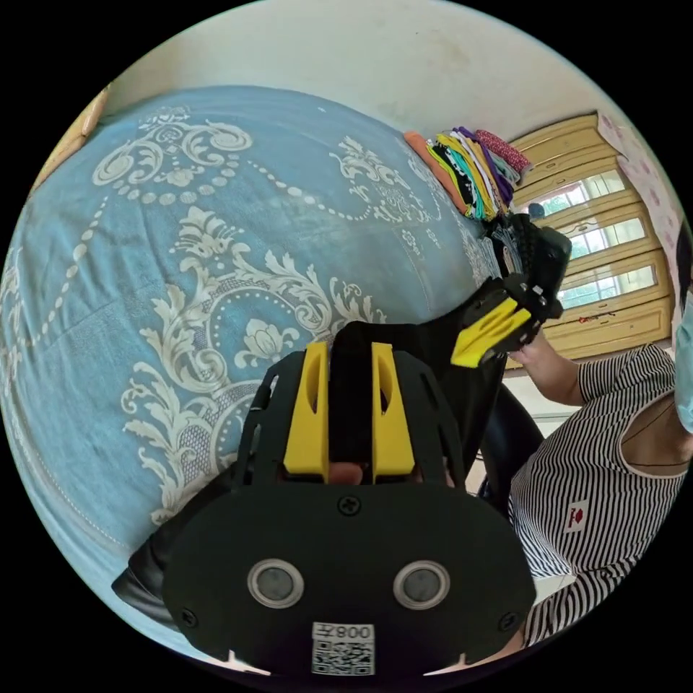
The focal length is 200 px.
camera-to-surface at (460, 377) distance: 33.6 cm.
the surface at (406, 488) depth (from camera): 5.0 cm.
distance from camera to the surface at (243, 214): 17.8 cm.
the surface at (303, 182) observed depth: 23.1 cm.
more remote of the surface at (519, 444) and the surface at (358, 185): The surface at (519, 444).
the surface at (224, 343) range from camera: 15.6 cm.
